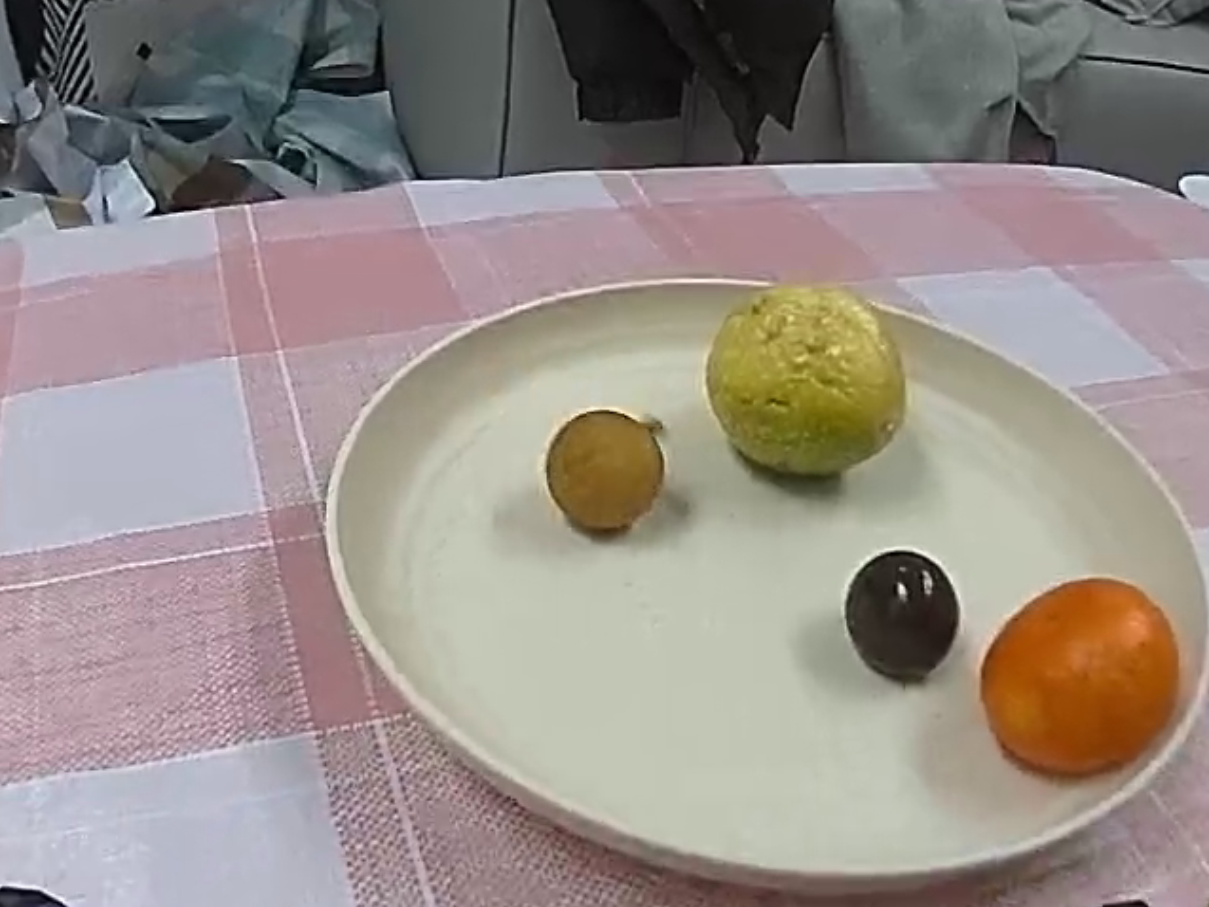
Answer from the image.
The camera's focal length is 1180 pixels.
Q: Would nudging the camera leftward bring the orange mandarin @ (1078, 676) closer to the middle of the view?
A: no
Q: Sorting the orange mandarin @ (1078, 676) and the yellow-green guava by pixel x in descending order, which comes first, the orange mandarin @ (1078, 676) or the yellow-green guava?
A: the orange mandarin
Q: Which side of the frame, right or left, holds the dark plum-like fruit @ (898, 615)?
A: right
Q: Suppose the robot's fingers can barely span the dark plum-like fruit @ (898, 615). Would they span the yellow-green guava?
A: no
